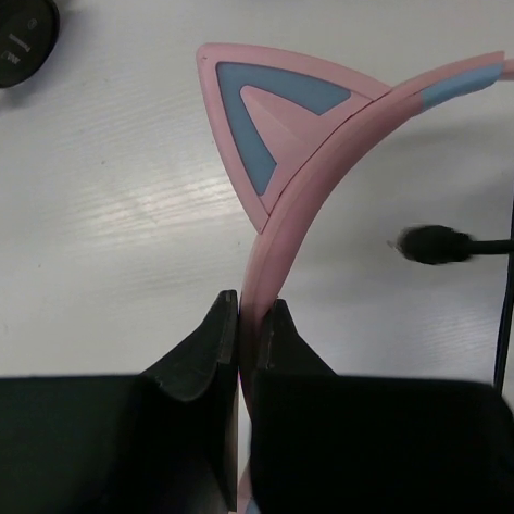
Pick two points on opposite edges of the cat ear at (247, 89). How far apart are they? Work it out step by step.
Physical size ≈ 4.2 cm
Endpoints: (201, 47), (314, 150)
Apparent size = √((314 - 201)² + (150 - 47)²) = 153 px
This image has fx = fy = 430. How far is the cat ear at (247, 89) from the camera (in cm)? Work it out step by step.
Distance from the camera = focal length × physical size / apparent size = 430 × 4.2 / 153 = 11.8 cm
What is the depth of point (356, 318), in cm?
30.3
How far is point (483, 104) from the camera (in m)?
0.278
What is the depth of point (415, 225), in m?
0.291
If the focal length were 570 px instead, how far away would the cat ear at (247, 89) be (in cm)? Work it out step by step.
Distance from the camera = focal length × physical size / apparent size = 570 × 4.2 / 153 = 15.6 cm
